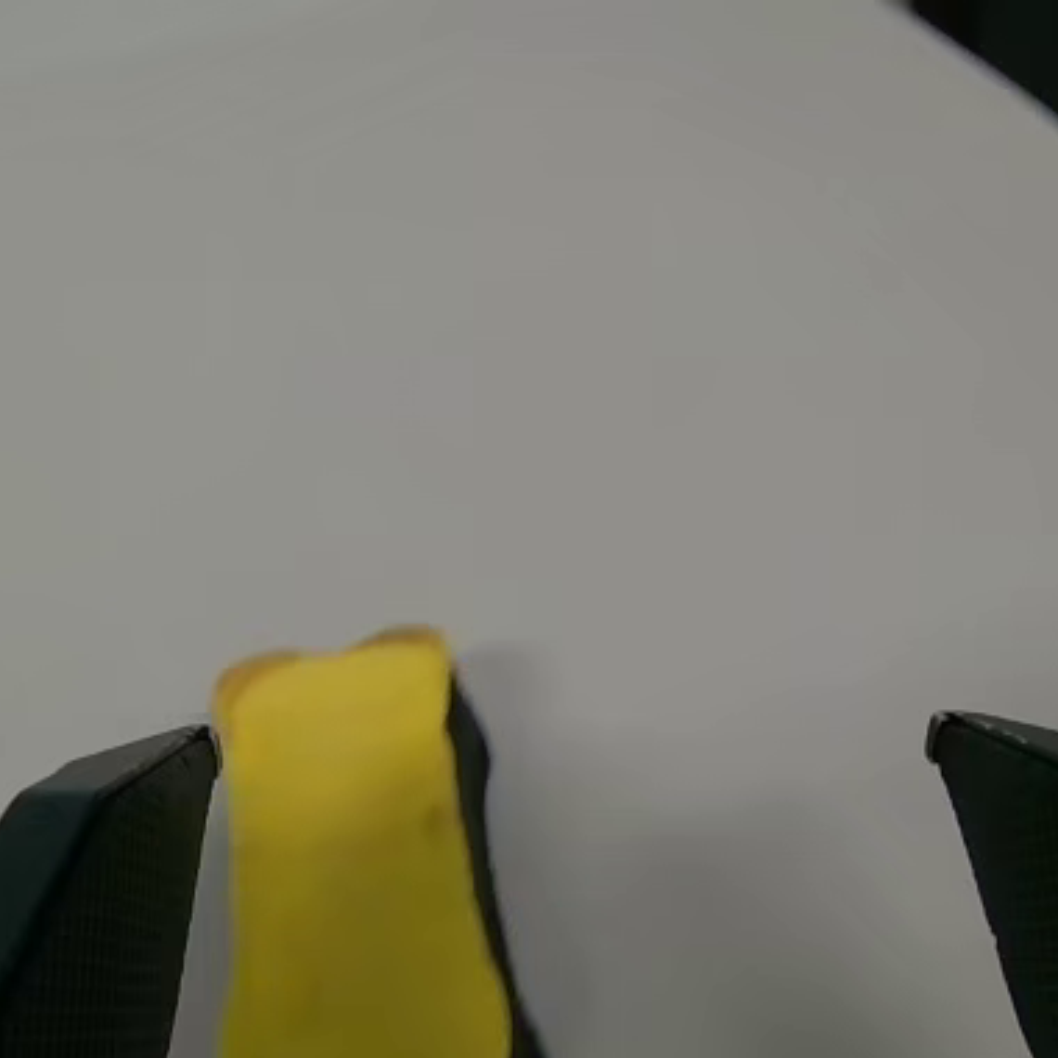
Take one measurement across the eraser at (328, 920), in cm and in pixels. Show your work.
Physical span ≈ 3.3 cm
Opposite edges: (232, 939), (494, 890)
Apparent span = √((494 − 232)² + (939 − 890)²) = 267 px
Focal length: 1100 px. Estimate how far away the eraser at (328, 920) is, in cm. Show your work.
Depth = focal length × physical span ÷ apparent span = 1100 × 3.3 ÷ 267 = 13.6 cm
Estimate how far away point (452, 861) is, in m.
0.136
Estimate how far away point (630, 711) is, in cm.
17.0
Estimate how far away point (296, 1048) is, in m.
0.126
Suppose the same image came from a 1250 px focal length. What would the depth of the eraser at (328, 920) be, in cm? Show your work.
Depth = focal length × physical span ÷ apparent span = 1250 × 3.3 ÷ 267 = 15.4 cm
